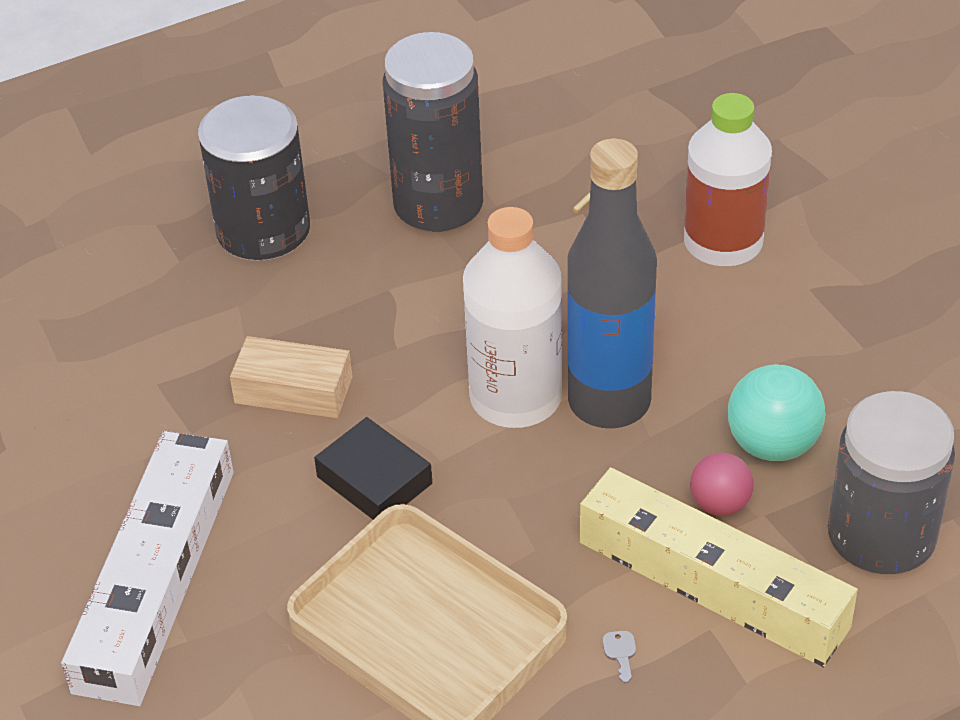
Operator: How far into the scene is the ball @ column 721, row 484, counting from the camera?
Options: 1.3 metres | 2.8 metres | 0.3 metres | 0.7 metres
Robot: 1.3 metres
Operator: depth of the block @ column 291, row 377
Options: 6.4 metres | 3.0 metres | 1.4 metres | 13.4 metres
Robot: 1.4 metres
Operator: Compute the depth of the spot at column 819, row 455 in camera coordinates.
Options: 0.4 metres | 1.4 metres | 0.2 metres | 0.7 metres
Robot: 1.4 metres
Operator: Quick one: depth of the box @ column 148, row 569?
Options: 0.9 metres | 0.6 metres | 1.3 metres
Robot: 1.3 metres
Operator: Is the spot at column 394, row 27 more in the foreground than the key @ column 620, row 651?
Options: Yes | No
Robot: No
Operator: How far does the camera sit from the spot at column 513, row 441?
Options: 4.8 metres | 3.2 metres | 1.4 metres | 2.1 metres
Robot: 1.4 metres
